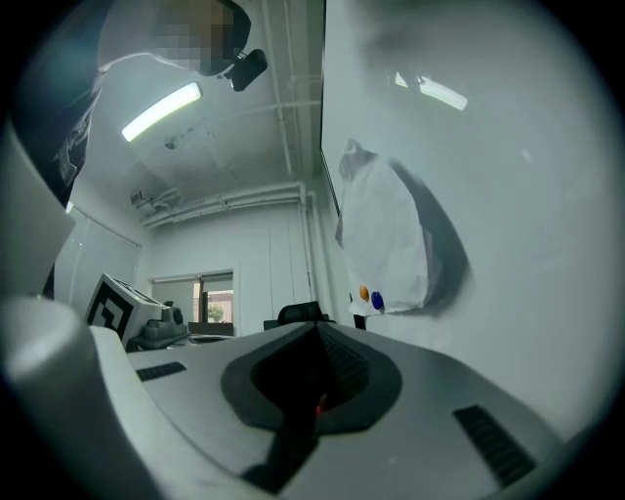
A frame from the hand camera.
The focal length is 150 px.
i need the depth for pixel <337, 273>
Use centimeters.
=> I'd say 197.3cm.
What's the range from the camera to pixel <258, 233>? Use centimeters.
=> Roughly 225.7cm.
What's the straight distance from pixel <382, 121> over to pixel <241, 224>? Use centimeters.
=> My estimate is 257.8cm.
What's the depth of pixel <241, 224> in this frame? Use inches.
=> It's about 91.5in away.
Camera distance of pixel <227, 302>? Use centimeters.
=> 205.9cm from the camera.
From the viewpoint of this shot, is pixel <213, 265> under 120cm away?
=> nope
